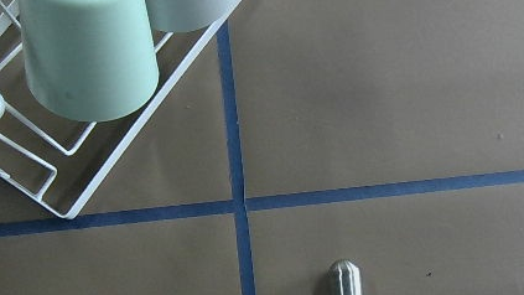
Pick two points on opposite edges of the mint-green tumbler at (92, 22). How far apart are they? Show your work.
Physical span: about 6.4 cm
Edges: (22, 29), (148, 18)
Span in the image = sqrt((148 - 22)^2 + (29 - 18)^2) = 126 px
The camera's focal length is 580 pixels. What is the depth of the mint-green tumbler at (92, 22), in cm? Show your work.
Depth = focal length * physical span / span in the image = 580 * 6.4 / 126 = 29.5 cm
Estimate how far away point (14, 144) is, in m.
0.399
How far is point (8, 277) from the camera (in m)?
0.411
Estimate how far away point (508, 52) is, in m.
0.455
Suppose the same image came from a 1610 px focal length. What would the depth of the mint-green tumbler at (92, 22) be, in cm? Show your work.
Depth = focal length * physical span / span in the image = 1610 * 6.4 / 126 = 81.8 cm
